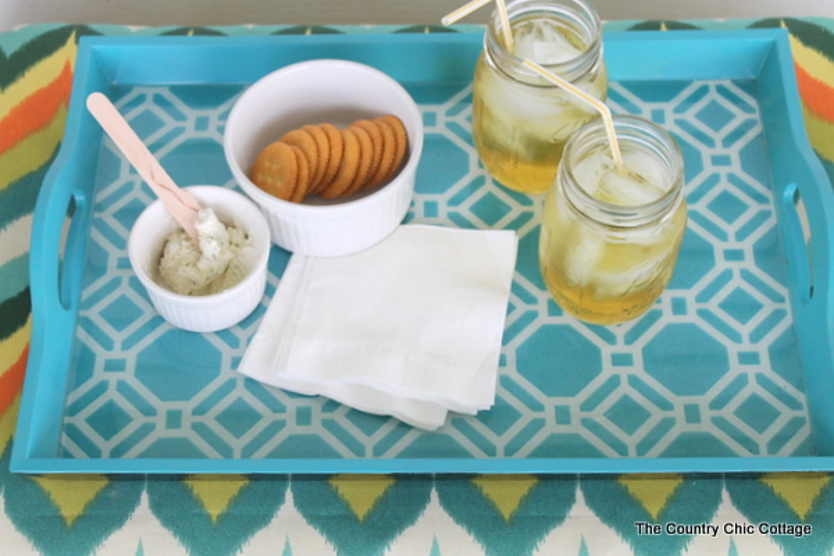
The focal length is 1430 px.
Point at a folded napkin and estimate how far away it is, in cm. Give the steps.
Position in the image: (394, 325)
Opposite edges: (241, 362), (508, 298)
Span in the image = √((508 − 241)² + (362 − 298)²) = 275 px
Physical span ≈ 15.0 cm
Distance from the camera = focal length × physical span ÷ span in the image = 1430 × 15.0 ÷ 275 = 78.0 cm
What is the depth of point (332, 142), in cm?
78.1
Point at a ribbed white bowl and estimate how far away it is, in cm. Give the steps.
Position in the image: (339, 110)
Opposite edges: (295, 64), (355, 252)
Span in the image = √((355 − 295)² + (252 − 64)²) = 197 px
Physical span ≈ 10.9 cm
Distance from the camera = focal length × physical span ÷ span in the image = 1430 × 10.9 ÷ 197 = 79.1 cm
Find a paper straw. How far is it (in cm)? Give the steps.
Position in the image: (588, 100)
Opposite edges: (524, 60), (622, 154)
Span in the image = √((622 − 524)² + (154 − 60)²) = 136 px
Physical span ≈ 6.7 cm
Distance from the camera = focal length × physical span ÷ span in the image = 1430 × 6.7 ÷ 136 = 70.4 cm
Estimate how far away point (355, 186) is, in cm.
79.9
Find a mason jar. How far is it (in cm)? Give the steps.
Position in the image: (612, 221)
Opposite edges: (590, 321), (637, 118)
Span in the image = √((637 − 590)² + (321 − 118)²) = 208 px
Physical span ≈ 10.7 cm
Distance from the camera = focal length × physical span ÷ span in the image = 1430 × 10.7 ÷ 208 = 73.6 cm
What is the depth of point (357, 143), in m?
0.782
